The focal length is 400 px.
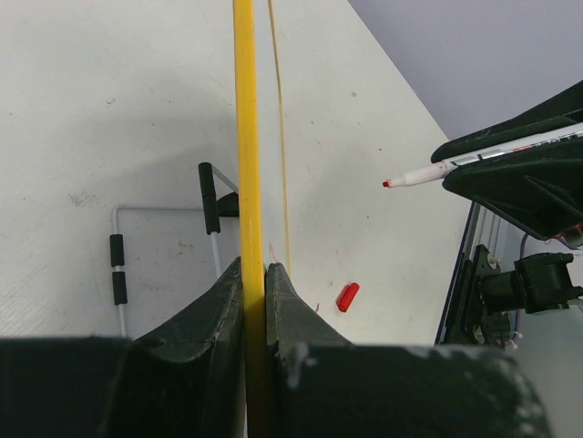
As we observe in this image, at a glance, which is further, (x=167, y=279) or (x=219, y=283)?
(x=167, y=279)

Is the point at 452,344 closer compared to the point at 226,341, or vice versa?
the point at 226,341

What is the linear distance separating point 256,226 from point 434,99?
787 mm

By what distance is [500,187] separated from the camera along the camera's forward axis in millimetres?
206

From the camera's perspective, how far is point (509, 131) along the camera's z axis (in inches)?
7.96

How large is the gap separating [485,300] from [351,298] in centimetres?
31.4

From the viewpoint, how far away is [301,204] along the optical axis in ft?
1.566

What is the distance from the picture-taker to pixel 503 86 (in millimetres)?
737

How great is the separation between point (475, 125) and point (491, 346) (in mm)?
424

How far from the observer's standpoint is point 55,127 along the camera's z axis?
12.57 inches

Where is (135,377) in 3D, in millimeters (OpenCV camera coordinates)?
(-15, 16, 38)

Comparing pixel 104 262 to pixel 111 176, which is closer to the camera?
pixel 104 262

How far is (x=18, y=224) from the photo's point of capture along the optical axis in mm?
280

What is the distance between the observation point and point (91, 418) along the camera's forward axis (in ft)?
0.098

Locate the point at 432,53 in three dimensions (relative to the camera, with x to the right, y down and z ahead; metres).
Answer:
(0.263, -0.310, 0.752)

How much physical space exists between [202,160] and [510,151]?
0.288m

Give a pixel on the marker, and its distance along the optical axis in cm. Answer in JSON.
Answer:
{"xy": [517, 148], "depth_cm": 19.9}

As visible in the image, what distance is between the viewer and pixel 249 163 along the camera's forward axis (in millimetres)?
116
